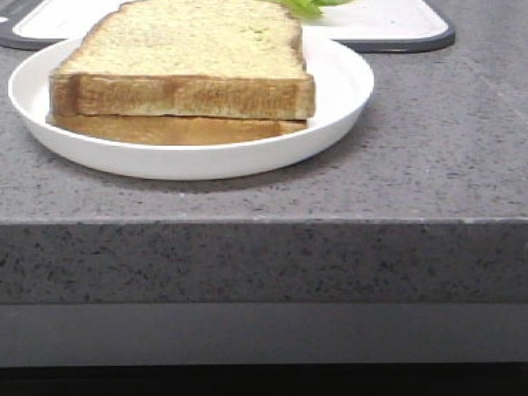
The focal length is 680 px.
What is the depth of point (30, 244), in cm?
26.2
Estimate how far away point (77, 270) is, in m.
0.267
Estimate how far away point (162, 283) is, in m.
0.270
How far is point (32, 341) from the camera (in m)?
0.306
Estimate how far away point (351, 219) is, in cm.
26.1
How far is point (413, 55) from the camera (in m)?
0.435
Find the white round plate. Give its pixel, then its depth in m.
(343, 83), 0.372 m
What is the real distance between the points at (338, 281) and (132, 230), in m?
0.084
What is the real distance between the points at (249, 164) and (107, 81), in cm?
7.1
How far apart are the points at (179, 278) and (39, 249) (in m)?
0.056
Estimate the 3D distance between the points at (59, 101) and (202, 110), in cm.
6.1
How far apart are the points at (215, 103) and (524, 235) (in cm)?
13.4
